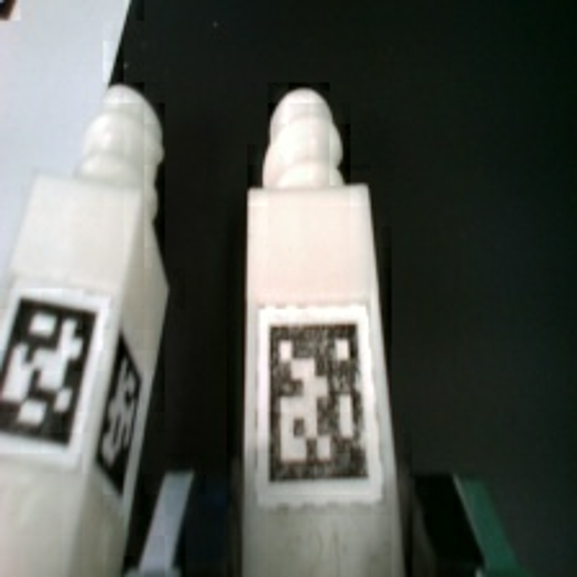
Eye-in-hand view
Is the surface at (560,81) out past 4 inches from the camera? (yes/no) yes
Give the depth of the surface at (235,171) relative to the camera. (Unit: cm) Somewhere near 15.1 centimeters.
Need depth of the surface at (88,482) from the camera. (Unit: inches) It's roughly 3.6 inches from the lens.
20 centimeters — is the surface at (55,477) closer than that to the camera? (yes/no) yes
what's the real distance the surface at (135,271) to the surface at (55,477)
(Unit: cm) 3.4 centimeters
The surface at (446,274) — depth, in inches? It's about 5.6 inches away.
